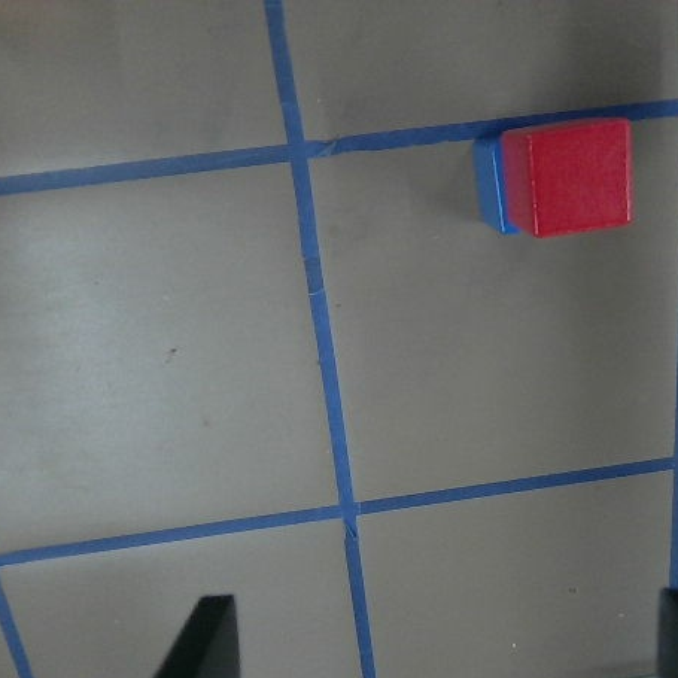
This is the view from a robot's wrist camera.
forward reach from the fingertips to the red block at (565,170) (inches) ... 7.1
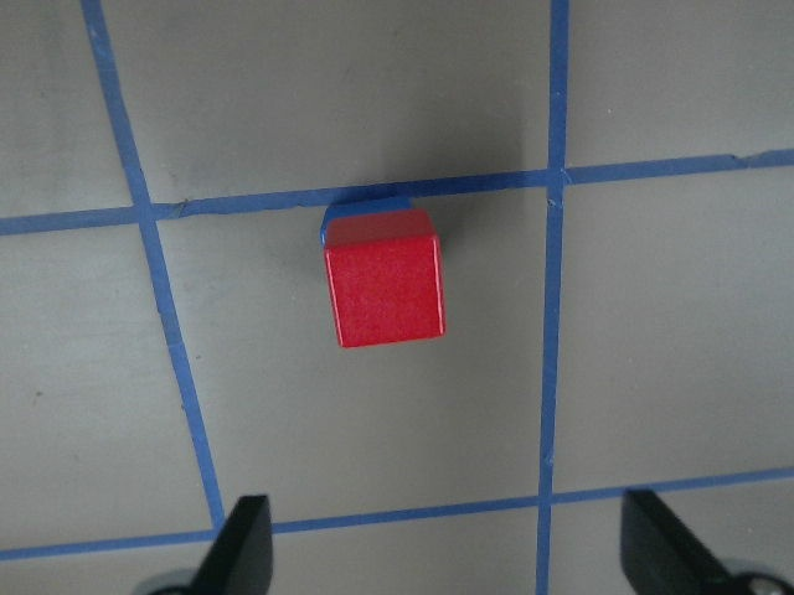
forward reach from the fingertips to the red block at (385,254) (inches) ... 3.7
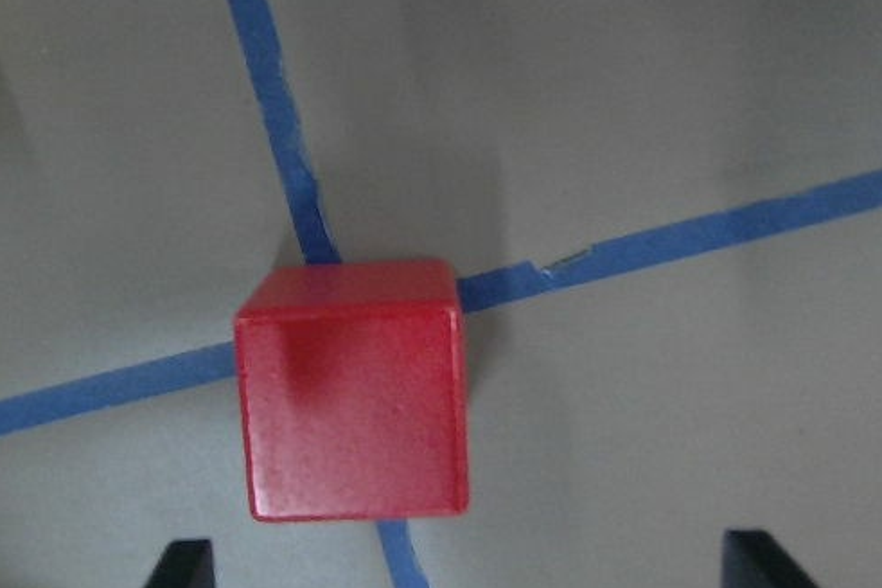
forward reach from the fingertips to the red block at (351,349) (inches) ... 0.8
